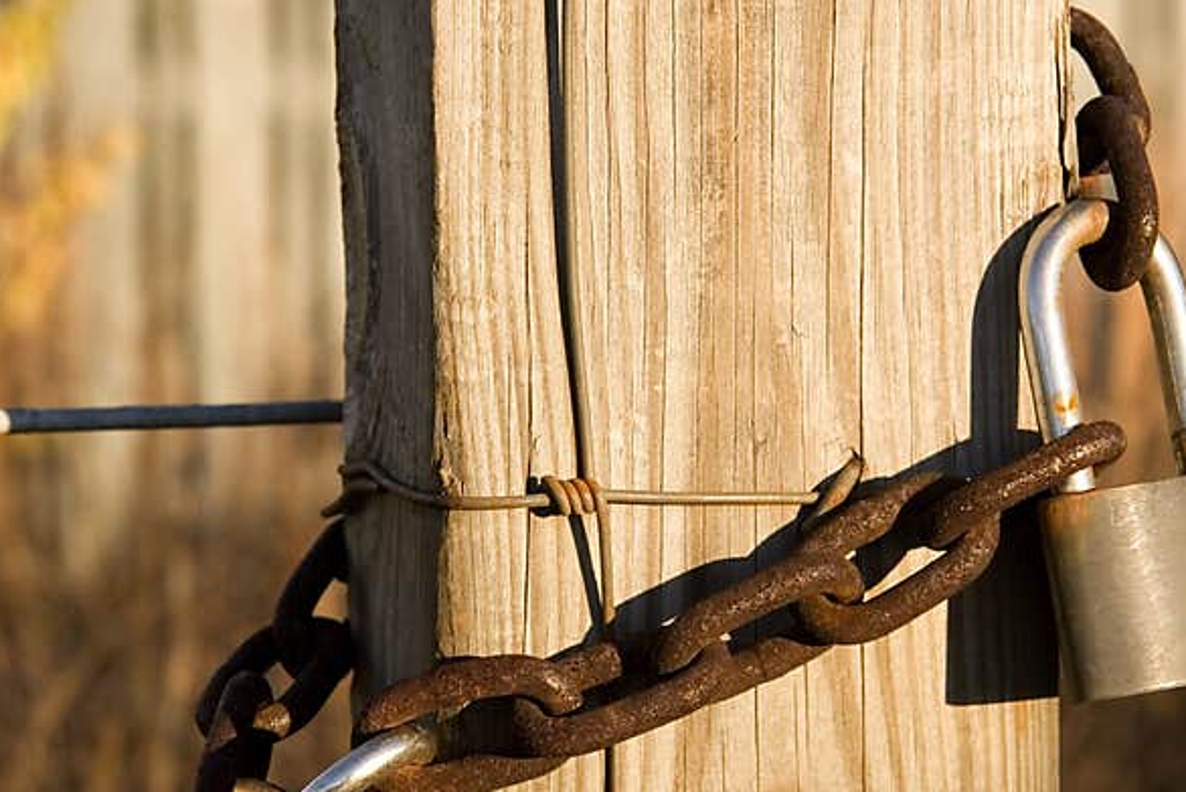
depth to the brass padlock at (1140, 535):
72.8 cm
